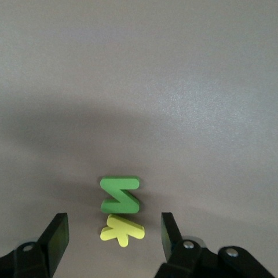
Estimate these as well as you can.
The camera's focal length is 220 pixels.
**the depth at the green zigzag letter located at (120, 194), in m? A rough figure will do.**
0.18 m.

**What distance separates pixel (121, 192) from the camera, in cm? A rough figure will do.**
18 cm.

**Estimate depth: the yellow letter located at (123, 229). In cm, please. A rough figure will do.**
18 cm.

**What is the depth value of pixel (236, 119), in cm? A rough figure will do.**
19 cm.

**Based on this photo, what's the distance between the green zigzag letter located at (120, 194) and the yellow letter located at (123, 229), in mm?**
30 mm.

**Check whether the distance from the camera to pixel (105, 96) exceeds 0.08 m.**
Yes.

